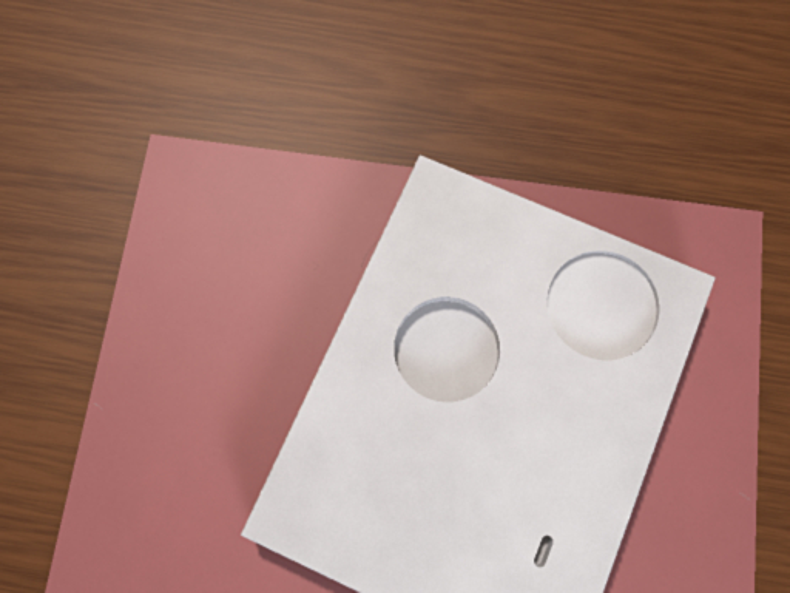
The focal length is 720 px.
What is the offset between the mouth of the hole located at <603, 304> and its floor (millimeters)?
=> approx. 4mm
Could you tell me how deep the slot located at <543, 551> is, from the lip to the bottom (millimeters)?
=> approx. 8mm
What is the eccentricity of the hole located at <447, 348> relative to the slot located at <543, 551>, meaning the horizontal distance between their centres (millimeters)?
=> approx. 89mm
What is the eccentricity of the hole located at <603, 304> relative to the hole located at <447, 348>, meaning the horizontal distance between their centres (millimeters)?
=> approx. 70mm
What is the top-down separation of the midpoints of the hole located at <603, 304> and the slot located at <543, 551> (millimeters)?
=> approx. 105mm
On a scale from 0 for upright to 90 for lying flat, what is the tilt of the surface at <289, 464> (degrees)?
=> approx. 90 degrees
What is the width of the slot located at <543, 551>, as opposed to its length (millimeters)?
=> approx. 5mm
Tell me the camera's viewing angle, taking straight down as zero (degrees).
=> approx. 13 degrees
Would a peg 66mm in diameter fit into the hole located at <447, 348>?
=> no
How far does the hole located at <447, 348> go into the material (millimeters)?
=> approx. 9mm
